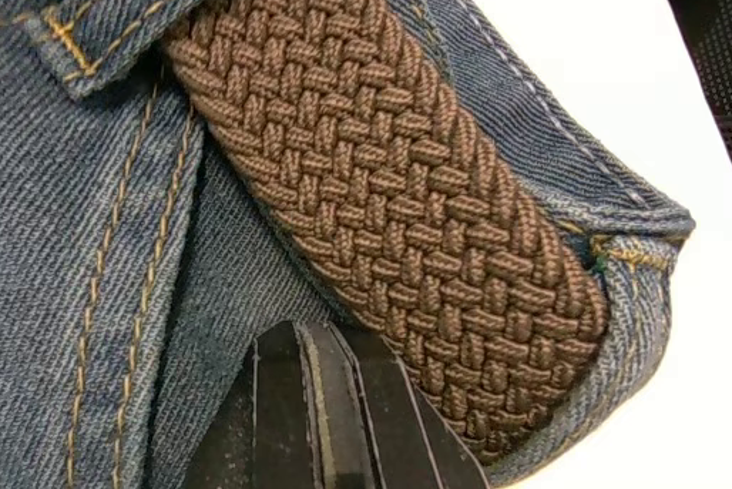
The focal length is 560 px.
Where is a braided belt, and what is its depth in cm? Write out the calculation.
Location: (326, 106)
Endpoints: (309, 261), (483, 134)
Size in pixels = sqrt((483 - 309)**2 + (261 - 134)**2) = 215 px
Physical size ~ 3.3 cm
Depth = focal length * physical size / size in pixels = 560 * 3.3 / 215 = 8.6 cm
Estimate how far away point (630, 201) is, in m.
0.095
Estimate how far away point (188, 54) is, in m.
0.081
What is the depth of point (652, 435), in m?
0.103
